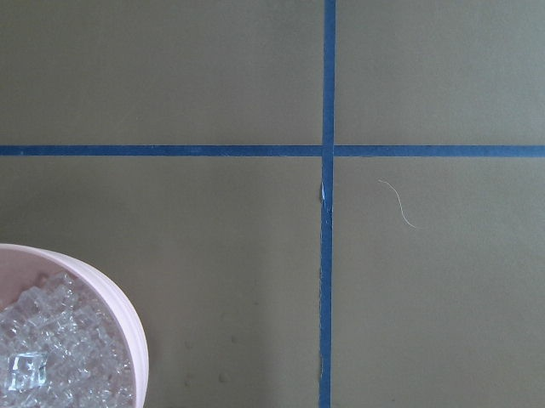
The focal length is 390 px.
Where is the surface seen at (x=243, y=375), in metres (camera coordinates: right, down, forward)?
(-0.027, 0.157, 0.358)

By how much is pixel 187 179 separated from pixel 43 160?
0.14 m

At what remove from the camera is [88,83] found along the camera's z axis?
14.68 inches

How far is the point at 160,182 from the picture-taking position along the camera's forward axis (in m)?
0.37

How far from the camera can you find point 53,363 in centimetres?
31.4

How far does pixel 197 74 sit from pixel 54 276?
8.71 inches

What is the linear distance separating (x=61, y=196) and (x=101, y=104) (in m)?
0.10

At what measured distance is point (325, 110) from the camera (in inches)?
14.14

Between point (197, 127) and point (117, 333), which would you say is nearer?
point (117, 333)

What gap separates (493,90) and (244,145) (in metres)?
0.23

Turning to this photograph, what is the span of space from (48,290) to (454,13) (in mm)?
432

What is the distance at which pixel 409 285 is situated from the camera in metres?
0.35

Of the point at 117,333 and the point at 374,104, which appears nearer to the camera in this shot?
the point at 117,333

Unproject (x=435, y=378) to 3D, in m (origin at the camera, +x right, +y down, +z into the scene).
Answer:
(0.144, 0.156, 0.348)

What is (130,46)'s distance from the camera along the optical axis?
0.37 m

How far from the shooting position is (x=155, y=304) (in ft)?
1.20

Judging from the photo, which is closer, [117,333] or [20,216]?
[117,333]

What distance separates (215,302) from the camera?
361 millimetres

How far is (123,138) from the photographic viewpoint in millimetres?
370

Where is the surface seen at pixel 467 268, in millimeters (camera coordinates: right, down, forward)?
(172, 58, 349)

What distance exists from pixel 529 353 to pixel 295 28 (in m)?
0.36
